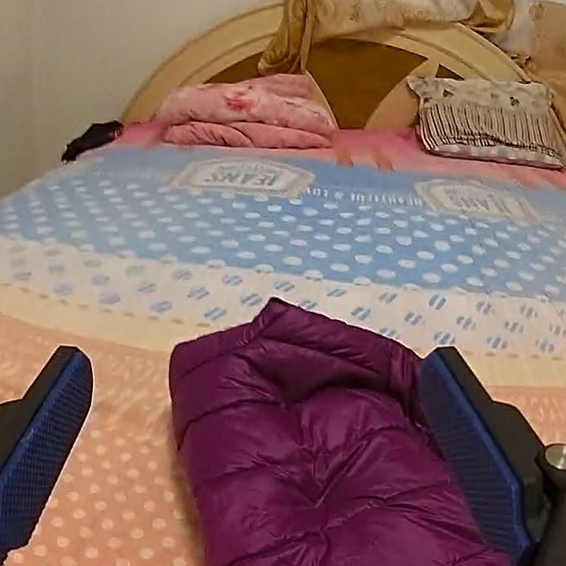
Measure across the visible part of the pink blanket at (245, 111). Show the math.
True span ≈ 56.2 cm
Edges: (158, 111), (330, 111)
Span in the image = 330 − 158 = 172 px
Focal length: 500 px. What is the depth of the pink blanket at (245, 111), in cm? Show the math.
Distance = focal length × true span ÷ span in the image = 500 × 56.2 ÷ 172 = 163.4 cm
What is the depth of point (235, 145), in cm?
153.8
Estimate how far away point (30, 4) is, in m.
2.008
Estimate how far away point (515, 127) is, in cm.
160.7
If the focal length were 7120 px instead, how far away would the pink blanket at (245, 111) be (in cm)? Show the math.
Distance = focal length × true span ÷ span in the image = 7120 × 56.2 ÷ 172 = 2326.4 cm
